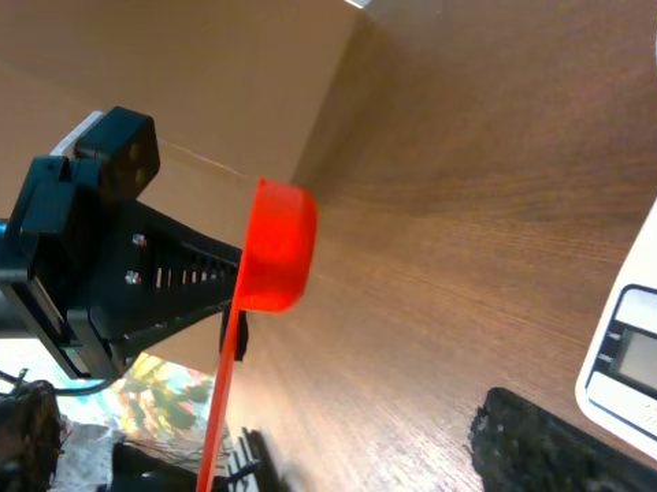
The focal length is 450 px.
Question for the scene: gripper goes 50 millimetres ahead in its facing direction — is the scale at pixel (648, 376) still beyond it?
Yes

Left or right of the claw is the scale at pixel (648, 376)?
Right

